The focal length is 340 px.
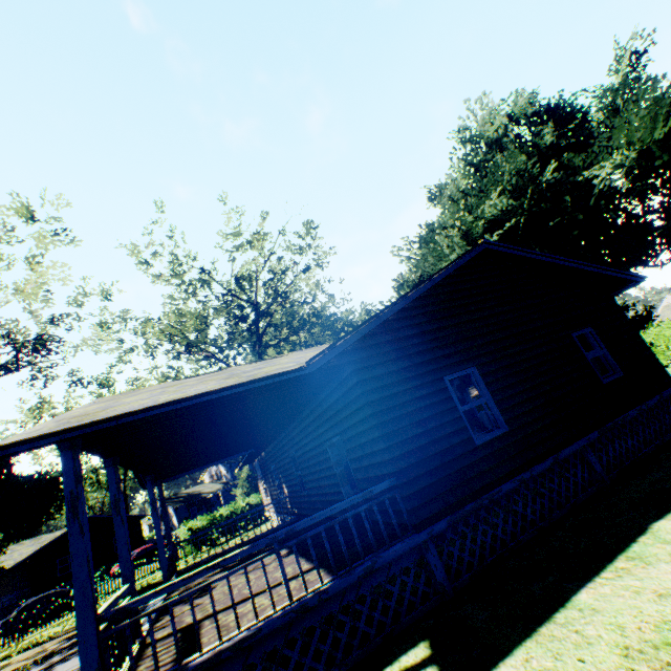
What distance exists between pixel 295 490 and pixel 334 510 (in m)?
9.12

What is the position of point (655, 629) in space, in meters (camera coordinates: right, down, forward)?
(3.42, 3.14, 3.58)

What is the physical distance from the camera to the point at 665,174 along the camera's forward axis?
24703 mm

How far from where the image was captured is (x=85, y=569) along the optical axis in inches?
177

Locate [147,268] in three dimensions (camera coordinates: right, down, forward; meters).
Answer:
(-13.00, -4.60, 23.17)

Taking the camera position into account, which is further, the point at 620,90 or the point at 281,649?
the point at 620,90

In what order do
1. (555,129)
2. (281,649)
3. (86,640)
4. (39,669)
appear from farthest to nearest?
(555,129) → (39,669) → (281,649) → (86,640)

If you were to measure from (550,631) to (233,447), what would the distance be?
424 inches

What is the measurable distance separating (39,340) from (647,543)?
2320 centimetres

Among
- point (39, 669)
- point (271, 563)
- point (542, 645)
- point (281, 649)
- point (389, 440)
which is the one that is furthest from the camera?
point (39, 669)

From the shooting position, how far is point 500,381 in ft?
26.9

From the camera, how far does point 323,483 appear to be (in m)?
10.4

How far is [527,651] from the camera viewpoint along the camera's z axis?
13.0ft

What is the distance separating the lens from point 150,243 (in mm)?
24359

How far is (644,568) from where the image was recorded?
4574 mm

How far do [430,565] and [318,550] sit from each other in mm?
3108

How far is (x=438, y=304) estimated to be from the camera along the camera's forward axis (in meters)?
8.66

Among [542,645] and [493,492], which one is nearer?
[542,645]

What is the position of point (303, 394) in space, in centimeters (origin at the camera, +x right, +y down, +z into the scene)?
(-81, 150, 852)

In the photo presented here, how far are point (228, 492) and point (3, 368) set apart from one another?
45670 millimetres

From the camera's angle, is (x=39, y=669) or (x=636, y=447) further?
(x=39, y=669)

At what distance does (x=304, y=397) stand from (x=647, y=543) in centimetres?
693

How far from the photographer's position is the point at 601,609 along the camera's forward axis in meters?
4.16
